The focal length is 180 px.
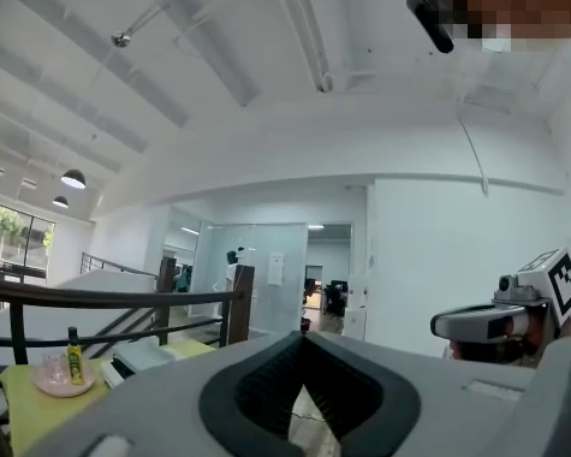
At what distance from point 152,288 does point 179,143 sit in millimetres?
2514

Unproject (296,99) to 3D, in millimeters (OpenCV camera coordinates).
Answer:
(122, -1745, 2200)

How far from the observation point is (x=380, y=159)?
60.64 inches

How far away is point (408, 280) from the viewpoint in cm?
123.8

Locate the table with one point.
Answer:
(24,411)

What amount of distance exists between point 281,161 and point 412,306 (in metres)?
1.86

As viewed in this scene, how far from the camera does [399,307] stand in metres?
1.21

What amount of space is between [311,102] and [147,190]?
3164 millimetres

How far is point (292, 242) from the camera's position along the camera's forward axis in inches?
150.24

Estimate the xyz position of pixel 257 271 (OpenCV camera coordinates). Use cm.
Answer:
(-61.1, 92.7, 387.7)

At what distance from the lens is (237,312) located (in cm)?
164.5

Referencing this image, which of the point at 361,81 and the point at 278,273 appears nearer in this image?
the point at 361,81

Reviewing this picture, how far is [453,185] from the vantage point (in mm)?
1271

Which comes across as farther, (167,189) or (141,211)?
(141,211)

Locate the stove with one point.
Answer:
[140,360]

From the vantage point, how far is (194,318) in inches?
140.50

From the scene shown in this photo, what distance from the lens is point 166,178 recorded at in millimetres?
2797

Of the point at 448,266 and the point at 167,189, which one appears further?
the point at 167,189

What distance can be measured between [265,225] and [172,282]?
230.1cm
